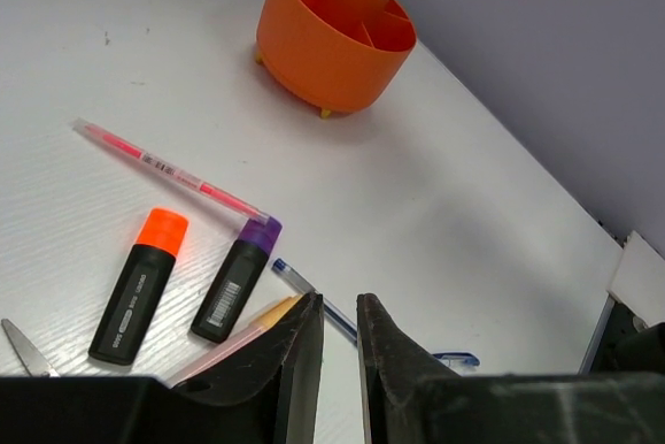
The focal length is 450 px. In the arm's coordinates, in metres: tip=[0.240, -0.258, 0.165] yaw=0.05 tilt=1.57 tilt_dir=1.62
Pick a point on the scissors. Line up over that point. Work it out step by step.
Scissors: pixel (32, 359)
Going straight down, the gripper lands at: (223, 433)
Offset right in the picture ≈ -0.105 m
Offset up in the picture ≈ 0.021 m
Picture right, in the arm's axes = (cos(yaw), sin(yaw)) = (cos(0.05), sin(0.05)) = (0.999, 0.050)
Picture up, in the arm's axes = (-sin(yaw), cos(yaw)) = (-0.050, 0.999)
Move = offset right × picture right + offset up × picture up = -0.105 × (0.999, 0.050) + 0.021 × (-0.050, 0.999) = (-0.106, 0.016) m
Goal = tip + move = (0.240, -0.258) + (-0.106, 0.016) = (0.134, -0.242) m
Distance to move = √((-0.106)² + 0.016²) = 0.107 m
Lined up already (within 0.02 m)? 0.107 ≥ 0.02, so no
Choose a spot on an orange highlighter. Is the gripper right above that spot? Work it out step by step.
Orange highlighter: pixel (149, 265)
Going straight down, the gripper lands at: (223, 433)
Offset right in the picture ≈ -0.066 m
Offset up in the picture ≈ 0.086 m
Picture right, in the arm's axes = (cos(yaw), sin(yaw)) = (cos(0.05), sin(0.05)) = (0.999, 0.050)
Picture up, in the arm's axes = (-sin(yaw), cos(yaw)) = (-0.050, 0.999)
Move = offset right × picture right + offset up × picture up = -0.066 × (0.999, 0.050) + 0.086 × (-0.050, 0.999) = (-0.070, 0.083) m
Goal = tip + move = (0.240, -0.258) + (-0.070, 0.083) = (0.170, -0.175) m
Distance to move = √((-0.070)² + 0.083²) = 0.109 m
Lined up (within 0.02 m)? 0.109 ≥ 0.02, so no
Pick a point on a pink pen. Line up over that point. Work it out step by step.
Pink pen: pixel (91, 130)
Going straight down, the gripper lands at: (223, 433)
Offset right in the picture ≈ -0.134 m
Offset up in the picture ≈ 0.190 m
Picture right, in the arm's axes = (cos(yaw), sin(yaw)) = (cos(0.05), sin(0.05)) = (0.999, 0.050)
Picture up, in the arm's axes = (-sin(yaw), cos(yaw)) = (-0.050, 0.999)
Move = offset right × picture right + offset up × picture up = -0.134 × (0.999, 0.050) + 0.190 × (-0.050, 0.999) = (-0.143, 0.183) m
Goal = tip + move = (0.240, -0.258) + (-0.143, 0.183) = (0.097, -0.075) m
Distance to move = √((-0.143)² + 0.183²) = 0.232 m
Lined up already (within 0.02 m)? 0.232 ≥ 0.02, so no
